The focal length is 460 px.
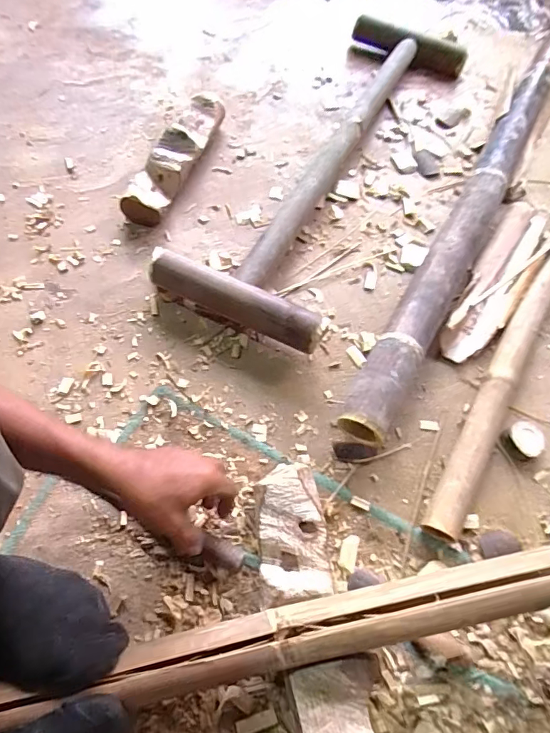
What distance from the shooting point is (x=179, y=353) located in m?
0.64

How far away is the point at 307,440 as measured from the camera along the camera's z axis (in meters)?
0.61

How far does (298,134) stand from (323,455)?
24.52 inches

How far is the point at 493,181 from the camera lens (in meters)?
0.79

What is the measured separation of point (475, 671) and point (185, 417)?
428 mm

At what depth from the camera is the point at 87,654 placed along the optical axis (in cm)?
40.0

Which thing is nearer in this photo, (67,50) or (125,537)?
(125,537)

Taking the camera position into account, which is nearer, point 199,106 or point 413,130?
point 199,106

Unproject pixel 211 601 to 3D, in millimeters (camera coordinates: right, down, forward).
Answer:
(-72, 259, 501)

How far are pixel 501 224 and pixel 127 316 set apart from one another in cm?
64.4

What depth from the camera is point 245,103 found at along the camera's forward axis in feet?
2.98

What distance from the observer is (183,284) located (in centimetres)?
63.2

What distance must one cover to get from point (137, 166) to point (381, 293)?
0.47 metres

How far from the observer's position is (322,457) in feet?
1.97

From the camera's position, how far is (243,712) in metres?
0.46

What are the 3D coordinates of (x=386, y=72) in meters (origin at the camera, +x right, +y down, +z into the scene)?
(0.219, -0.589, 0.952)

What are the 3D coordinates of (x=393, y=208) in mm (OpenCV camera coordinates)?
(203, -275, 825)

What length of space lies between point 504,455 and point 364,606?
12.16 inches

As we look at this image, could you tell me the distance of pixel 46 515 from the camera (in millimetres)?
516

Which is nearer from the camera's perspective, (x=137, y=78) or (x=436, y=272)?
(x=436, y=272)

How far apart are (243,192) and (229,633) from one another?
66.7 cm

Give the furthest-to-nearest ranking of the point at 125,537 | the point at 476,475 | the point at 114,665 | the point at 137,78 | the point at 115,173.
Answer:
the point at 137,78, the point at 115,173, the point at 476,475, the point at 125,537, the point at 114,665

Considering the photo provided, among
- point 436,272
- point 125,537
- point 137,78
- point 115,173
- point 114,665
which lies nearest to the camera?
point 114,665
